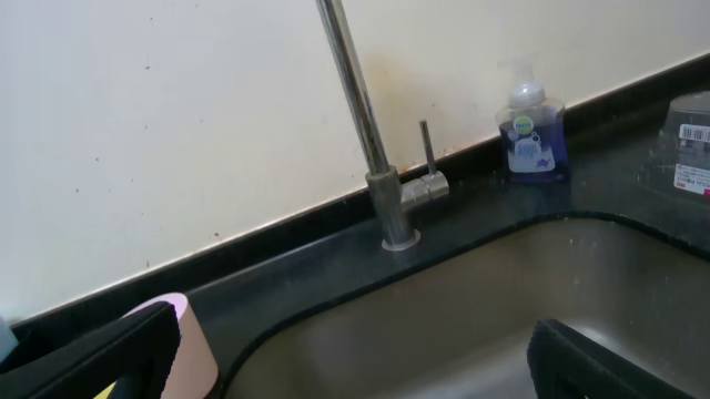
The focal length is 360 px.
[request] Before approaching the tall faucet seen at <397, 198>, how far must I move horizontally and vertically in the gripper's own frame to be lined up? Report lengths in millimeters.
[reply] Move 45mm to the right and 119mm down.
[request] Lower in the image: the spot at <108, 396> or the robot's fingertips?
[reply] The spot at <108, 396> is lower in the image.
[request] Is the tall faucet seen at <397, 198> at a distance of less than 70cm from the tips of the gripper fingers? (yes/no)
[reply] yes
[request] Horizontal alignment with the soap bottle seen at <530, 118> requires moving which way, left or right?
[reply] Right!
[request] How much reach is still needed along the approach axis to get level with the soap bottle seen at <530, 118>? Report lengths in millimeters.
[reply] Something like 386mm.
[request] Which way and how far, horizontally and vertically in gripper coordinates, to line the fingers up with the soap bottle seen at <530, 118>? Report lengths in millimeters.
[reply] Shift 216mm to the right and 45mm down.
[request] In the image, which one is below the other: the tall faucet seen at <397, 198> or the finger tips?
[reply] In the image, the finger tips are below the tall faucet seen at <397, 198>.
